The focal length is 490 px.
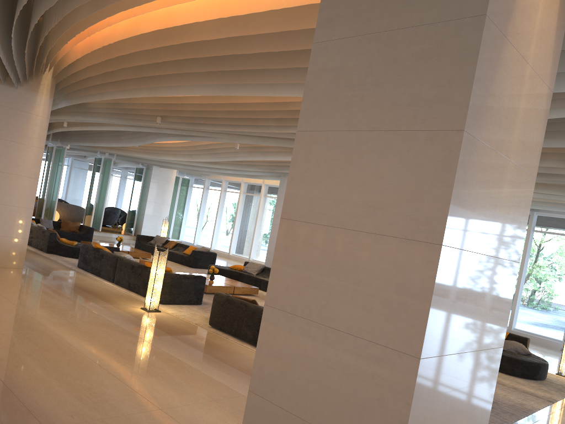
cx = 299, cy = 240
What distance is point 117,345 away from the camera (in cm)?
605

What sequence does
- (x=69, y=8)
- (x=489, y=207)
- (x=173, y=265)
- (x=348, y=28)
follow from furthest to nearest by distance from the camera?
(x=173, y=265) → (x=69, y=8) → (x=348, y=28) → (x=489, y=207)

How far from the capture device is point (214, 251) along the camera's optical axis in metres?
22.6

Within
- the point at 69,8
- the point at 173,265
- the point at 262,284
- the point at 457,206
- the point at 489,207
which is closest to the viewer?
the point at 457,206

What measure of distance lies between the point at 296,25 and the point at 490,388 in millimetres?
3868

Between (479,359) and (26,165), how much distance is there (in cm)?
963

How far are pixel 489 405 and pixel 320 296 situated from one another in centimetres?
153

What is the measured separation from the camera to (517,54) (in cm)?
297

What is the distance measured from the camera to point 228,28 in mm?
5589

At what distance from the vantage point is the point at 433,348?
9.00 feet

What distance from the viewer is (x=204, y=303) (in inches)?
391

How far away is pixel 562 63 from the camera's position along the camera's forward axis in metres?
4.25

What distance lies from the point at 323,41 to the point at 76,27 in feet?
16.7

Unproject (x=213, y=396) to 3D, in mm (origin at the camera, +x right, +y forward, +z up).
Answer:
(-876, 4974, -1583)

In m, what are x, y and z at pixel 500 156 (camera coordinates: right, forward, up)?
(1.24, 3.02, 0.52)

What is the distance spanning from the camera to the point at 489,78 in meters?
2.75

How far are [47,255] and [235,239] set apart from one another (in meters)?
10.1

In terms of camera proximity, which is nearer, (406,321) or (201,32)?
(406,321)

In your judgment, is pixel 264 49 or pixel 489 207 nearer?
pixel 489 207

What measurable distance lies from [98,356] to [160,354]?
76cm

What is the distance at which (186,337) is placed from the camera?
7091 millimetres

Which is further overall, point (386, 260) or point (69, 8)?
point (69, 8)

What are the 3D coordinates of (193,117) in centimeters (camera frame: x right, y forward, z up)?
(-217, 1000, 251)
